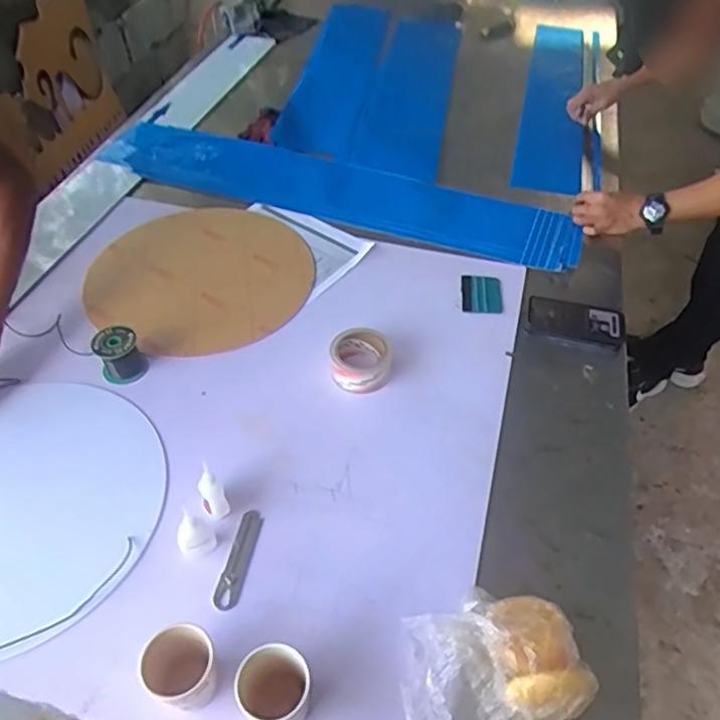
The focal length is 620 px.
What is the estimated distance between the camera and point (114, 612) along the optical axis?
750 millimetres

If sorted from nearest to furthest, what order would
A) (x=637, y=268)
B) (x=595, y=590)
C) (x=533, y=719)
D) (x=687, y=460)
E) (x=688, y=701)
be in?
(x=533, y=719)
(x=595, y=590)
(x=688, y=701)
(x=687, y=460)
(x=637, y=268)

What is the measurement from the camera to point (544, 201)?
132.7 centimetres

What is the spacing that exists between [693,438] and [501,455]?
1.248 m

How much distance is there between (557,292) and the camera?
1.122m

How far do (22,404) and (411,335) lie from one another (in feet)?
2.175

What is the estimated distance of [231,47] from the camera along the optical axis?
5.679 ft

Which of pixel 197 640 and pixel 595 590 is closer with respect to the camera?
pixel 197 640

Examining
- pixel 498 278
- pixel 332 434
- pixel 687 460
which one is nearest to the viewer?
pixel 332 434

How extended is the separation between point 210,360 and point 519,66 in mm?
1283

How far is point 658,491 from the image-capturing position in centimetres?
172.3

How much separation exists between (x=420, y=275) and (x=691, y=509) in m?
1.109

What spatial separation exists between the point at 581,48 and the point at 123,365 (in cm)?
159.5

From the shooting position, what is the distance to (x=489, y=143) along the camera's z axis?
54.59 inches

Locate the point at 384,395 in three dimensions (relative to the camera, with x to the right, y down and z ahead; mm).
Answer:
(40, 58, 1002)

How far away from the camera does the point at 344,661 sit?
70.5cm

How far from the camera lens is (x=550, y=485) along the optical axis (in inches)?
33.89

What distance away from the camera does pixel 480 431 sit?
954mm

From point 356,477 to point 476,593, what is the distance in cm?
23.4

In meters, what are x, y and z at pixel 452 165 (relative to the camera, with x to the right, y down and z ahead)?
(0.207, -0.439, 1.397)

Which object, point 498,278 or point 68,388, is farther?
point 498,278

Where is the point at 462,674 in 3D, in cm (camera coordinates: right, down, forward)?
(10.8, 33.3, 65.6)

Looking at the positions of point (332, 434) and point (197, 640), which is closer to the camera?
point (197, 640)
